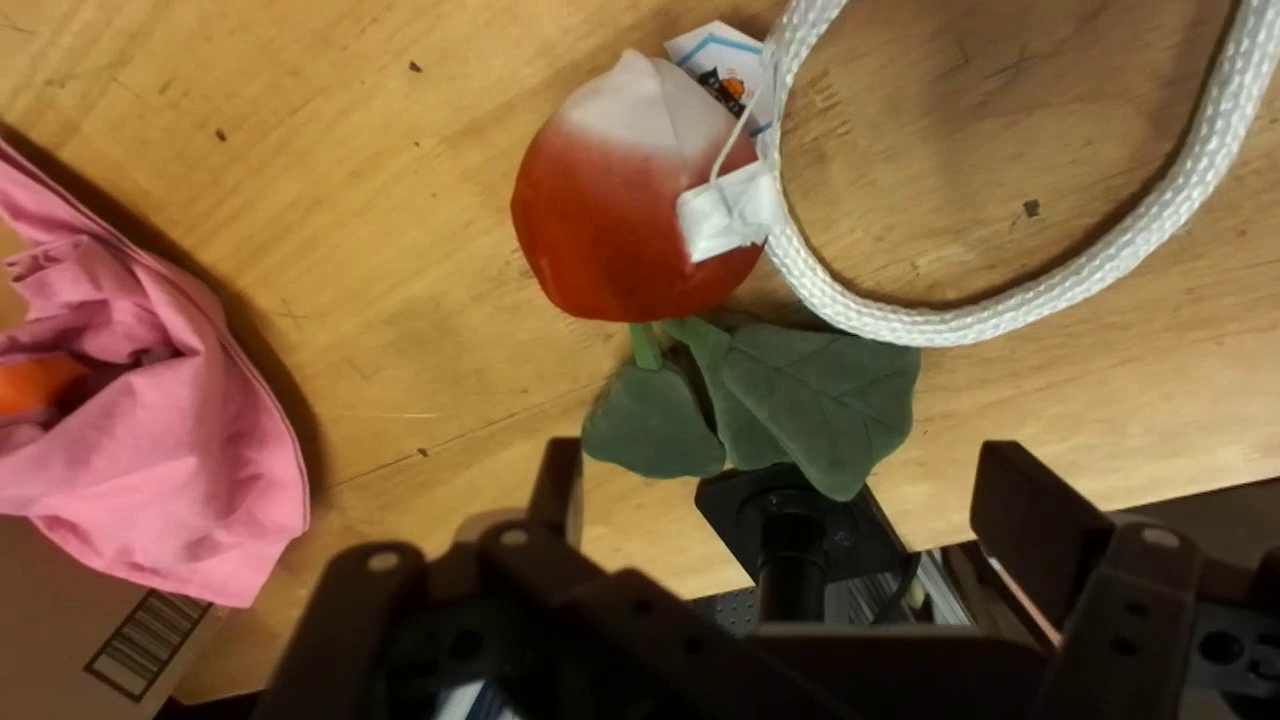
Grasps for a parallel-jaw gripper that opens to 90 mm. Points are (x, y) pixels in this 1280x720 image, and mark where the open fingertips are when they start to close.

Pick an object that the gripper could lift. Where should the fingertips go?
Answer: [[510, 126], [778, 257]]

